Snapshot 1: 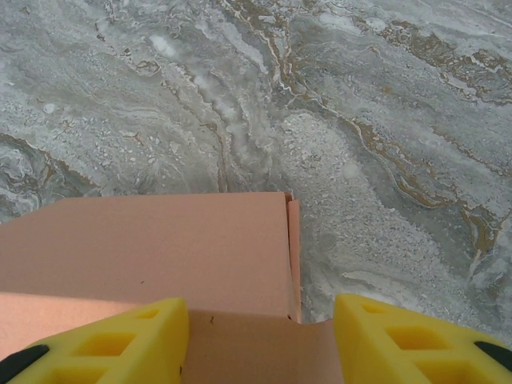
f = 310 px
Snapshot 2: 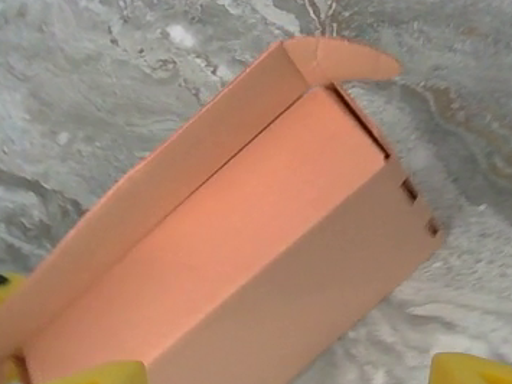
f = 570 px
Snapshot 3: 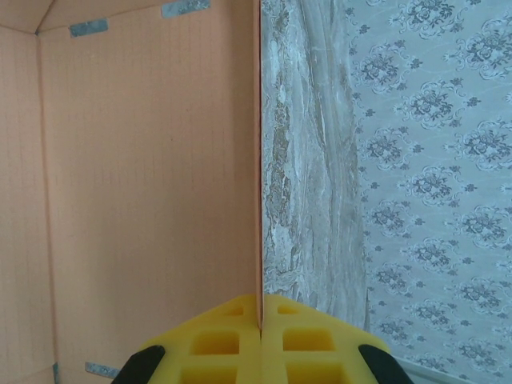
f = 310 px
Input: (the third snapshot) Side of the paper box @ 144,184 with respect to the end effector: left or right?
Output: Left.
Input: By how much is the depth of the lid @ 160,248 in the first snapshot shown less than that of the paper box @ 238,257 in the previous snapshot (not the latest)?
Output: 51 millimetres.
